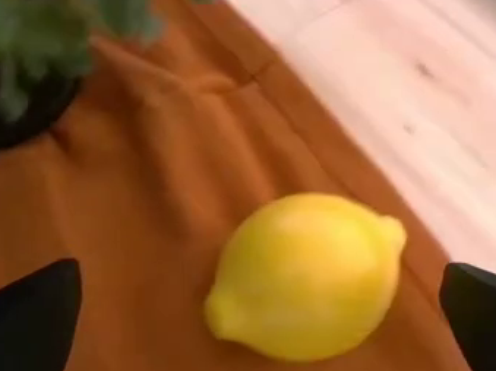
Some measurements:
**Could you tell me the width of the yellow lemon?
(A) 2 in
(B) 1 in**
A

**For this image, determine the depth of the yellow lemon.
(A) 5 in
(B) 1 in
(C) 2 in
(D) 10 in**
A

**I'm wondering how far the yellow lemon at (x=305, y=275) is from the orange cloth at (x=142, y=227).
(A) 3 in
(B) 2 in**
B

